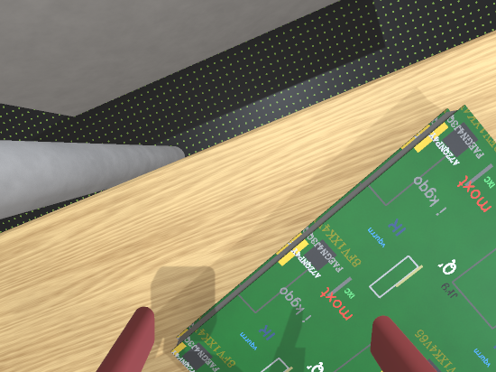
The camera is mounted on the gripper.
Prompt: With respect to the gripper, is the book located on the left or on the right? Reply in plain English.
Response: Hmm, right.

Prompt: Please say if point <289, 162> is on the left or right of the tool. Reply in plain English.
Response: Hmm, right.

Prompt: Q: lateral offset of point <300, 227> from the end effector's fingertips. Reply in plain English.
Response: Looks like 3.4 centimetres to the right.

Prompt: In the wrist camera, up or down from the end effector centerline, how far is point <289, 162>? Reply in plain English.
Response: Just 5.7 centimetres up.

